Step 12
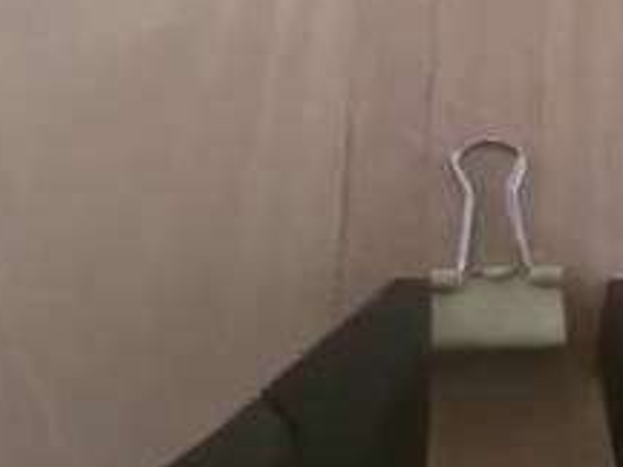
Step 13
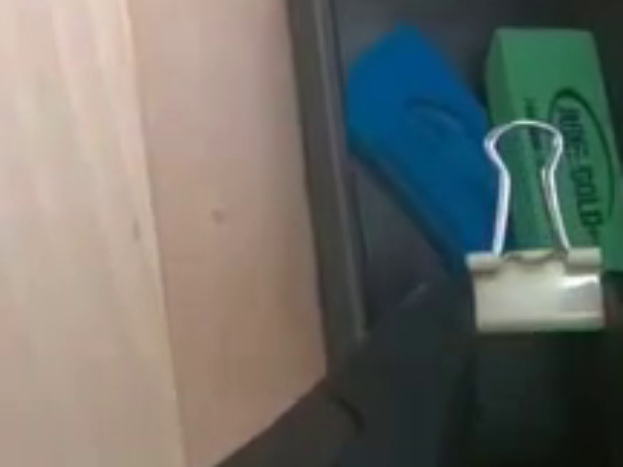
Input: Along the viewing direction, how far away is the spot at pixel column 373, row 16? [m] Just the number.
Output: 0.150
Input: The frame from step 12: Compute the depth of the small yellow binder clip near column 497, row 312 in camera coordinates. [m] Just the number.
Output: 0.096
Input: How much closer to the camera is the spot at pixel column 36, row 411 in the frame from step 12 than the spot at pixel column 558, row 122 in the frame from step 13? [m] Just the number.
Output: 0.039
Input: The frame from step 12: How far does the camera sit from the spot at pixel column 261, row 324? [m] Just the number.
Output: 0.101
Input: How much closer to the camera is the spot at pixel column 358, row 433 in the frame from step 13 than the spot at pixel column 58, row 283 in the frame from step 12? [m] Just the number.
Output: 0.034
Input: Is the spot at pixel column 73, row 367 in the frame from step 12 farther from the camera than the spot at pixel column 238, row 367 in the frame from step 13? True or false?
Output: False
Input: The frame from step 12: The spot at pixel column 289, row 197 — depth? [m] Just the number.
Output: 0.100
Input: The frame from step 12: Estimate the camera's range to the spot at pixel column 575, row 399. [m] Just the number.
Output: 0.097
